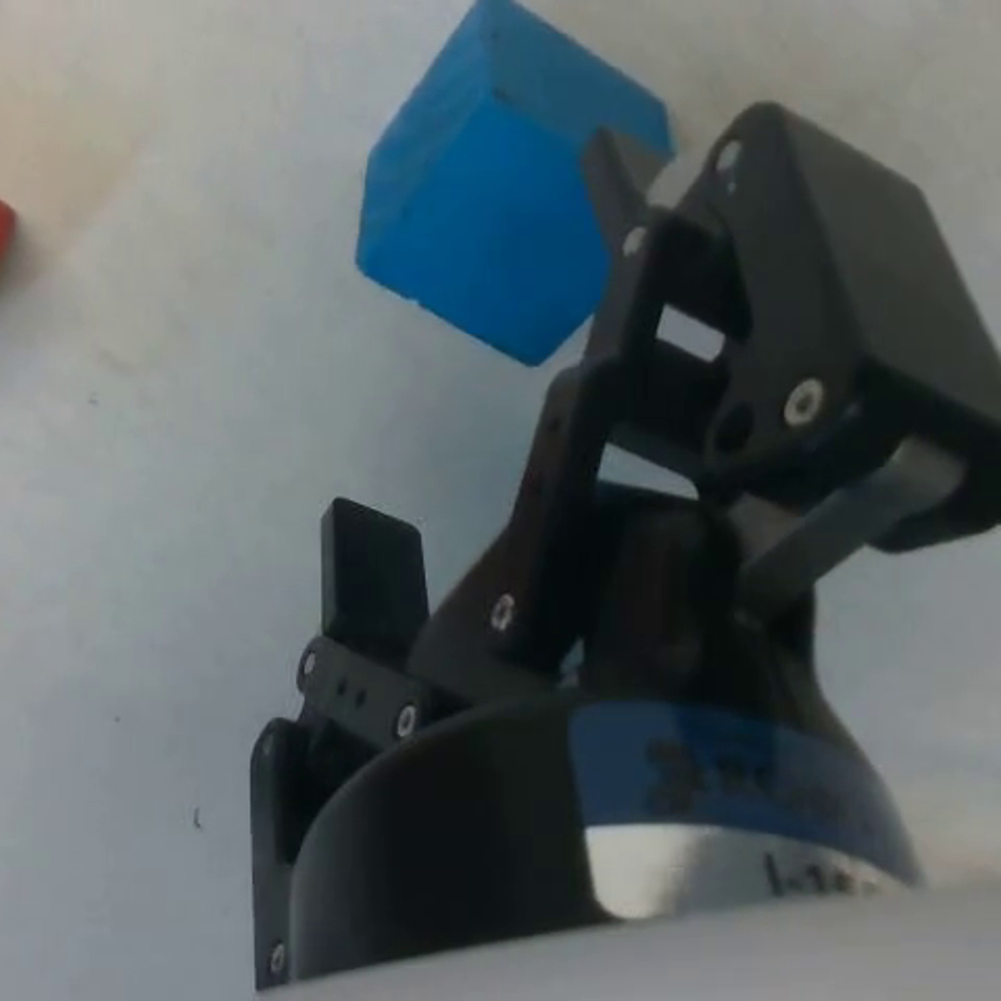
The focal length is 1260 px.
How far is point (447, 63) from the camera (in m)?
0.280
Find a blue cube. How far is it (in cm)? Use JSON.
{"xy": [480, 228], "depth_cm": 26.4}
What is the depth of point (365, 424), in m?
0.370
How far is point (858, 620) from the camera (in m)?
0.411
